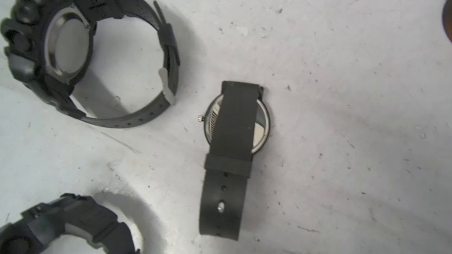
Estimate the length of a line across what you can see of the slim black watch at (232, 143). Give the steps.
Actual span ≈ 8.0 cm
Edge pixels: (217, 236), (243, 82)
Span in pixels = sqrt((243 - 217)^2 + (236 - 82)^2) = 156 px
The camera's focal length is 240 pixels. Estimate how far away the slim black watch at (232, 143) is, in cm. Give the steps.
Depth = focal length * actual span / span in pixels = 240 * 8.0 / 156 = 12.3 cm
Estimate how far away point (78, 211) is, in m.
0.12
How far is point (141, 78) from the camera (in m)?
0.15
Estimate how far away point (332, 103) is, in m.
0.15
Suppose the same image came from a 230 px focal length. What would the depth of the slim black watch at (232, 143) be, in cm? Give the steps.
Depth = focal length * actual span / span in pixels = 230 * 8.0 / 156 = 11.8 cm
